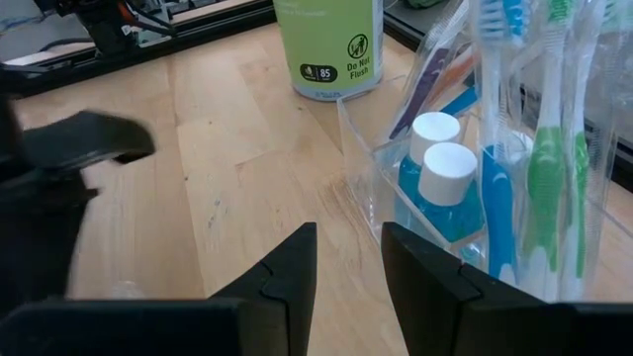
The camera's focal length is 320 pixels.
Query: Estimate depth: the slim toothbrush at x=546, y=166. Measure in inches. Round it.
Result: Measured from the camera, the slim toothbrush at x=546, y=166 is 5 inches away.
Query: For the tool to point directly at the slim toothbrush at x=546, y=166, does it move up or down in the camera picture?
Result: To point straight at the slim toothbrush at x=546, y=166, the robot's hand shifts in its camera picture up.
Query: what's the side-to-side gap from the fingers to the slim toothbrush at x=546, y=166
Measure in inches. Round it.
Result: To be in line with the slim toothbrush at x=546, y=166, the fingertips should slide 3 inches right.
